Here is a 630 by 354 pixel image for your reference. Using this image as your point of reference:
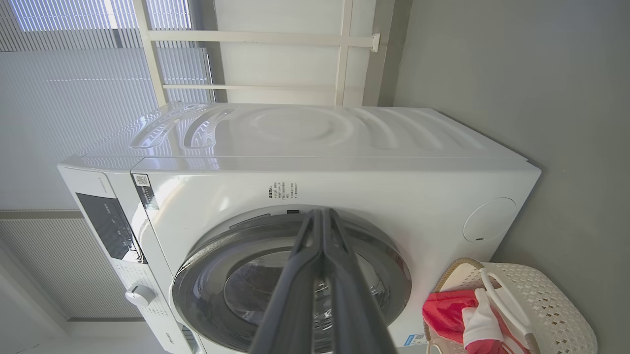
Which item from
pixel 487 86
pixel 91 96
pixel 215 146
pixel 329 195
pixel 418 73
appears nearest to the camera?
pixel 329 195

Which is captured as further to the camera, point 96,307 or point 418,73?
point 96,307

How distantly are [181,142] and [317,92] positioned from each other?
0.710m

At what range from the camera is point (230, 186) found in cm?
35.6

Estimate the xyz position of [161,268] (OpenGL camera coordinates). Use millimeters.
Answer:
(-290, -182, -447)

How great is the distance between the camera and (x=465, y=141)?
489 millimetres

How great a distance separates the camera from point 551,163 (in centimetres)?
37.8

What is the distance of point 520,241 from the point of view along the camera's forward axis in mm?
436

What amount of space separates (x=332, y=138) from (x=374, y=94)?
0.574 metres

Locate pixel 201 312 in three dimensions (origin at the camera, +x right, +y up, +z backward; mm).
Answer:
(-222, -275, -462)

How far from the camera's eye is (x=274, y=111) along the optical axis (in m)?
0.632

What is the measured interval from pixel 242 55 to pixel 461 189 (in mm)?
925

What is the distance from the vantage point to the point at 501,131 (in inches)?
18.78

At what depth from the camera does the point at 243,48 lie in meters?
0.944

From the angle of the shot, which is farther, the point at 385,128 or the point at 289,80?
the point at 289,80

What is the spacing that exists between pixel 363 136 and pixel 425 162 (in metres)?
0.141

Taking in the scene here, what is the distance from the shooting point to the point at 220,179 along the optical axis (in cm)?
35.4

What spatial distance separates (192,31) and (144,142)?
2.099 feet

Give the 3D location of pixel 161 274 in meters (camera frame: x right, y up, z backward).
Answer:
(-0.297, -0.196, -0.456)

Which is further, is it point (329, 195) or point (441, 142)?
point (441, 142)

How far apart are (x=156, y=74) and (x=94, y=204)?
70.4cm

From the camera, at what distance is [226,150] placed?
42.2 centimetres

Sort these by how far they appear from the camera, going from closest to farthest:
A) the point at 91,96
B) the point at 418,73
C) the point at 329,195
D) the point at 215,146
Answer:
the point at 329,195, the point at 215,146, the point at 418,73, the point at 91,96
